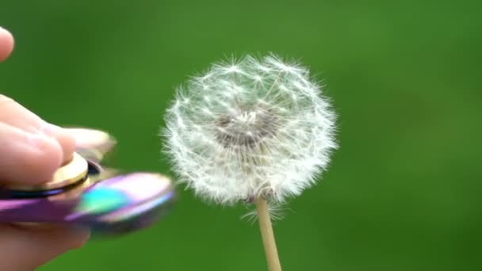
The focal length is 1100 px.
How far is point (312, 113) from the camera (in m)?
0.30
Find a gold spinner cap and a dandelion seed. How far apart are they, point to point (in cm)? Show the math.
Gold spinner cap: pixel (59, 177), depth ≈ 26.7 cm
Dandelion seed: pixel (251, 131), depth ≈ 28.1 cm
Gap in the image plane ≈ 4.8 cm
Depth gap = 28.1 - 26.7 = 1.4 cm
Distance = √(gap in the image plane² + depth gap²) = √(4.8² + 1.4²) = 5.0 cm
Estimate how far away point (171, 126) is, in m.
0.30
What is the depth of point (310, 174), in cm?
29.3
